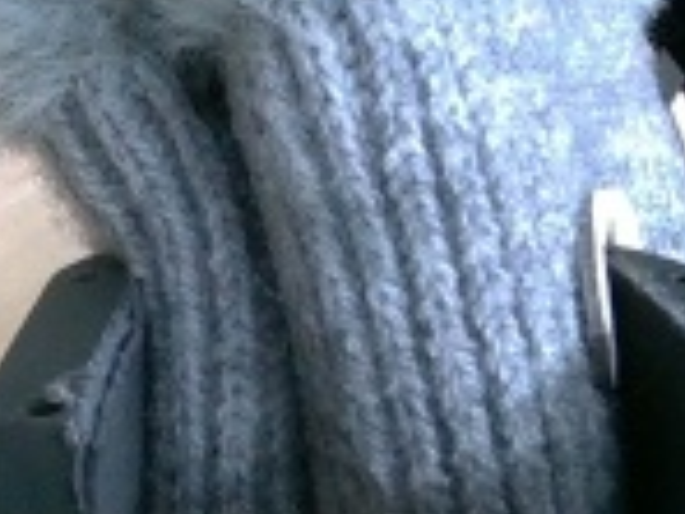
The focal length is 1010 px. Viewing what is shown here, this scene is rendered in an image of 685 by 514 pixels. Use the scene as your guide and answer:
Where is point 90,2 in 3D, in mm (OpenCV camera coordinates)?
(-23, -23, 89)

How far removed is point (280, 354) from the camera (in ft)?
0.30

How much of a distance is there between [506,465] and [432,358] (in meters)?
0.01

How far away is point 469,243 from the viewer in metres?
0.08

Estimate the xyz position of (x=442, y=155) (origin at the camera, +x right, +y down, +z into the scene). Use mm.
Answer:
(8, -8, 83)

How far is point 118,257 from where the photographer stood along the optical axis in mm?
93

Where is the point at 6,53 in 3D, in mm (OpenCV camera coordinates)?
(-30, -18, 88)

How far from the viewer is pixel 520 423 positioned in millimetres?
84

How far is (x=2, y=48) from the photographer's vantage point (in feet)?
0.29

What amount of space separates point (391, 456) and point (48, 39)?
4.7 centimetres

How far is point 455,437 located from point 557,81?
0.03 metres

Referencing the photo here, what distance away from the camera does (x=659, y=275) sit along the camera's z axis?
0.09 meters

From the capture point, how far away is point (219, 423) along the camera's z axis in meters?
0.09

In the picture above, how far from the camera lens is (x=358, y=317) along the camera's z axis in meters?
0.08

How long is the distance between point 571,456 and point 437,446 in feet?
0.04

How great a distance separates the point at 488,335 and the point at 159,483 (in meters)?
0.03

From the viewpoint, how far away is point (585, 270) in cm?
9.0

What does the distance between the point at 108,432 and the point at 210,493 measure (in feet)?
0.05
